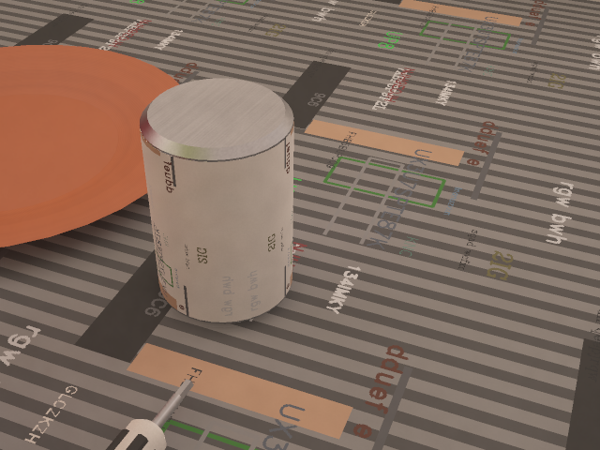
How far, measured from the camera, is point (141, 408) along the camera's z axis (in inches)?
15.31

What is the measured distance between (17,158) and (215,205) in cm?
22.8

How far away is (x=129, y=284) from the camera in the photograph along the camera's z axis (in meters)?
0.458

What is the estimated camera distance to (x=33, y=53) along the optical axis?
0.645 m

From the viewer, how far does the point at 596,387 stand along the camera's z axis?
402 mm

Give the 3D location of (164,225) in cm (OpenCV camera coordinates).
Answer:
(-6.6, 0.0, 40.2)

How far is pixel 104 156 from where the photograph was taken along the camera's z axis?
55.3 centimetres

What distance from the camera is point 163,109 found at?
39.3 cm

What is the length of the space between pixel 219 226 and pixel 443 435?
0.143 metres

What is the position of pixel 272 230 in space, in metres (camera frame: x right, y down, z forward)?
(-0.014, 0.003, 0.405)

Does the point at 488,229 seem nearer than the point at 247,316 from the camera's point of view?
No

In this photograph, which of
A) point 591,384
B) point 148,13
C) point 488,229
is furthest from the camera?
point 148,13

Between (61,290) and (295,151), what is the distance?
193 millimetres

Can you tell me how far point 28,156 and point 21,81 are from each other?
0.336 ft

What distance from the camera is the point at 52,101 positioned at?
610 millimetres

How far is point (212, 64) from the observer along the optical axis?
0.670 m

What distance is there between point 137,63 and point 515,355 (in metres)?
0.370

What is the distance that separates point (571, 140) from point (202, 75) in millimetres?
286

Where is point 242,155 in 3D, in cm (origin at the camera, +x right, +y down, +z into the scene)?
(-2.6, -3.1, 36.8)

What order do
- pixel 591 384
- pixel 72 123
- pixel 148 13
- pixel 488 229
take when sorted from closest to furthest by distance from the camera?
pixel 591 384, pixel 488 229, pixel 72 123, pixel 148 13

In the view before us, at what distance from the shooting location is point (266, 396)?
396 millimetres

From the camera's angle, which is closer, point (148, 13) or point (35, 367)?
point (35, 367)
